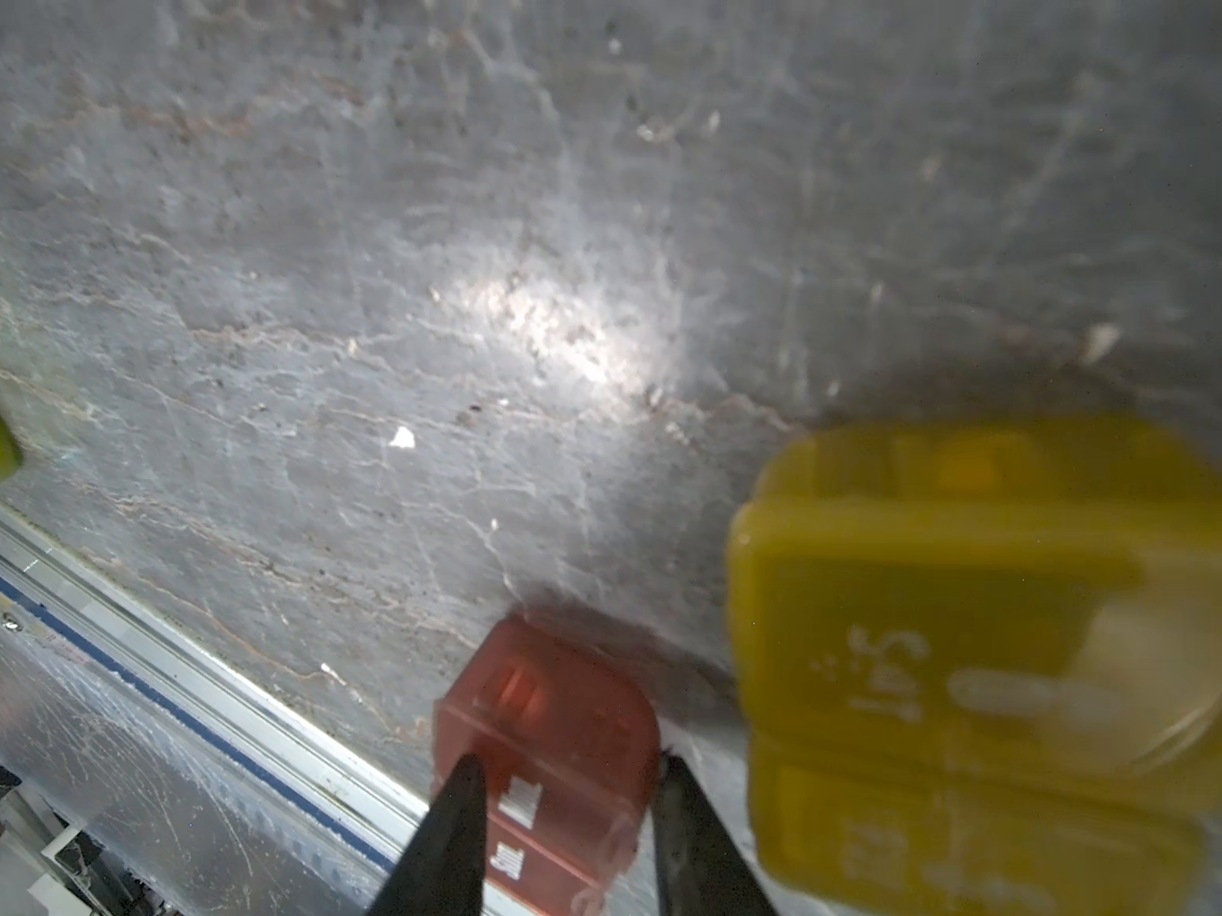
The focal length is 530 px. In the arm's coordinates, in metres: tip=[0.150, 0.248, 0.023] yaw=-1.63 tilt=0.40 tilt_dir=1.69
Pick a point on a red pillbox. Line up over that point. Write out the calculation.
Red pillbox: at (552, 737)
Where the gripper would land: (581, 777)
Error right in the picture ≈ -0.006 m
Error up in the picture ≈ 0.007 m
Picture right, in the arm's axes = (cos(yaw), sin(yaw)) = (cos(-1.63), sin(-1.63)) = (-0.059, -0.998)
Picture up, in the arm's axes = (-sin(yaw), cos(yaw)) = (0.998, -0.059)
Move = error right × picture right + error up × picture up = -0.006 × (-0.059, -0.998) + 0.007 × (0.998, -0.059) = (0.007, 0.006) m
Target = tip + move = (0.150, 0.248) + (0.007, 0.006) = (0.157, 0.254) m
Length of the move = √(0.007² + 0.006²) = 0.009 m
Lined up to begin with (within 0.02 m)? 0.009 < 0.02, so yes
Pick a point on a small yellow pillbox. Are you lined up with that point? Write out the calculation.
Small yellow pillbox: at (996, 673)
Where the gripper would land: (581, 777)
Error right in the picture ≈ 0.043 m
Error up in the picture ≈ 0.055 m
Picture right, in the arm's axes = (cos(yaw), sin(yaw)) = (cos(-1.63), sin(-1.63)) = (-0.059, -0.998)
Picture up, in the arm's axes = (-sin(yaw), cos(yaw)) = (0.998, -0.059)
Move = error right × picture right + error up × picture up = 0.043 × (-0.059, -0.998) + 0.055 × (0.998, -0.059) = (0.052, -0.046) m
Target = tip + move = (0.150, 0.248) + (0.052, -0.046) = (0.202, 0.202) m
Length of the move = √(0.052² + (-0.046)²) = 0.069 m
Lined up (within 0.02 m)? 0.069 ≥ 0.02, so no
